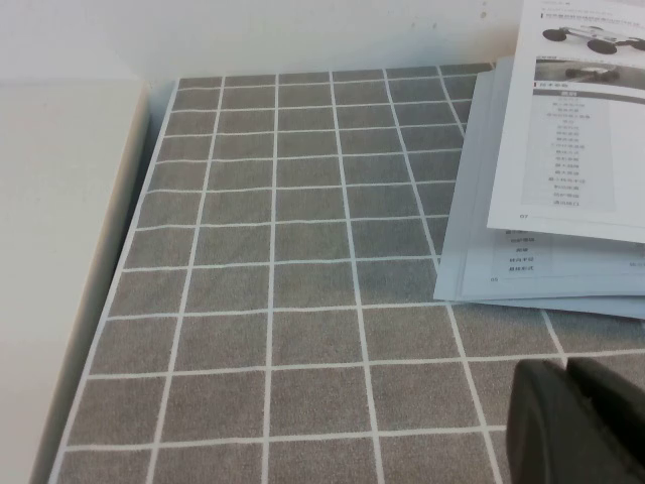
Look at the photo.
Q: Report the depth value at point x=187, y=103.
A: 54.9 centimetres.
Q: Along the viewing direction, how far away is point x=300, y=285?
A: 36.4 centimetres.
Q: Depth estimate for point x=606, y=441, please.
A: 8.1 centimetres.
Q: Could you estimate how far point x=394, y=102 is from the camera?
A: 54.2 centimetres.
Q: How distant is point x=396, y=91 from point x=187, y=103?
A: 18.9 centimetres.
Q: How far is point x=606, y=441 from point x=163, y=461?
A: 23.6 centimetres.
